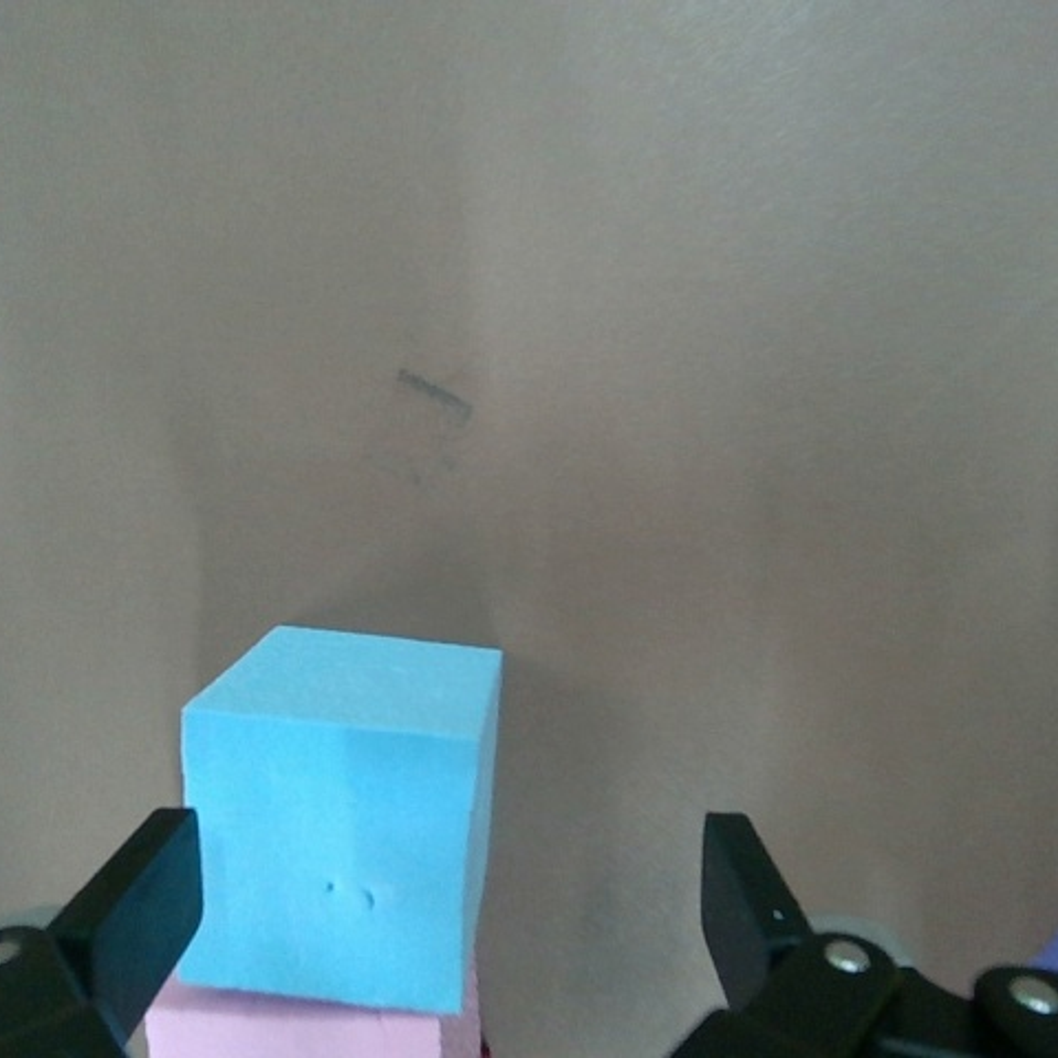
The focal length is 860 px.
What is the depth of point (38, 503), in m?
0.218
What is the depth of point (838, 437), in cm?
20.3
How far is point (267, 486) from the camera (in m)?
0.214
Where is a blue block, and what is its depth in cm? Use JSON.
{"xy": [342, 816], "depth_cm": 16.5}
